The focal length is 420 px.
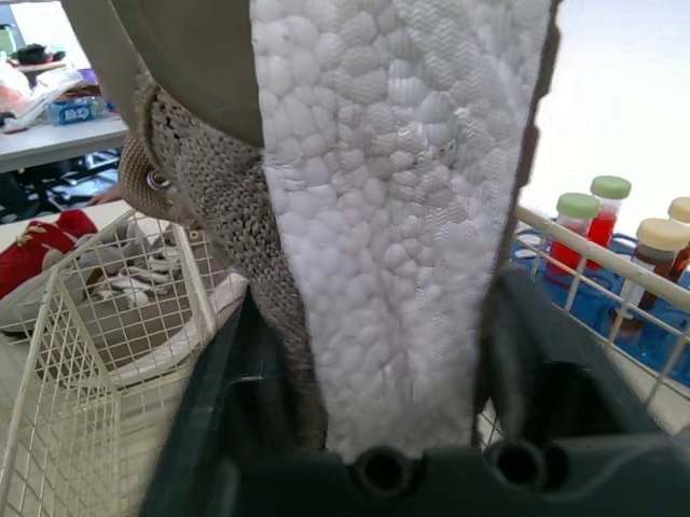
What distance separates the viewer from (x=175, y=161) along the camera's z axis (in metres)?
0.067

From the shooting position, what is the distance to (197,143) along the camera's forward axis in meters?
0.064

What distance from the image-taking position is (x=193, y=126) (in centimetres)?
6.3

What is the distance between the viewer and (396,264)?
68 millimetres

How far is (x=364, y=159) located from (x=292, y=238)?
16 mm

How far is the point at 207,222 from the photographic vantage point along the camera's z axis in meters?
0.068

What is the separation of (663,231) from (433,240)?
393mm

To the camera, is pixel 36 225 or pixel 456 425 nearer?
pixel 456 425

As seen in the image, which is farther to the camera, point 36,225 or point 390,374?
point 36,225

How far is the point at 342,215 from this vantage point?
6.3cm

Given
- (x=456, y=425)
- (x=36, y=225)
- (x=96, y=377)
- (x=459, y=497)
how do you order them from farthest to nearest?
(x=36, y=225)
(x=96, y=377)
(x=456, y=425)
(x=459, y=497)

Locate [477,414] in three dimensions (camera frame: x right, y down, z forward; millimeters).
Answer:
(26, 31, 82)

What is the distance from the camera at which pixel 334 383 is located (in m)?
0.072

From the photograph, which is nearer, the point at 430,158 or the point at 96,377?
the point at 430,158

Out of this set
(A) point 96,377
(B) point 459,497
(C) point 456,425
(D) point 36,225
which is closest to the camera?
(B) point 459,497

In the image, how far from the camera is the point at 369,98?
0.194 feet

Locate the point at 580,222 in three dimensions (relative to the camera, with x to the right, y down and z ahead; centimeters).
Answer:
(22.7, -3.5, 39.7)

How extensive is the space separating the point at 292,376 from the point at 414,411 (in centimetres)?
2.4

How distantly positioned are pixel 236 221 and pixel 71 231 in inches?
22.04

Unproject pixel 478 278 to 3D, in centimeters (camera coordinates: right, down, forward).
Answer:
(2.3, 0.3, 7.0)

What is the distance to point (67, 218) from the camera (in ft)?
1.730

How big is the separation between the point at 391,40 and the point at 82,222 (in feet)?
1.946

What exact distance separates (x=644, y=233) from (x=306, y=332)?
401 millimetres
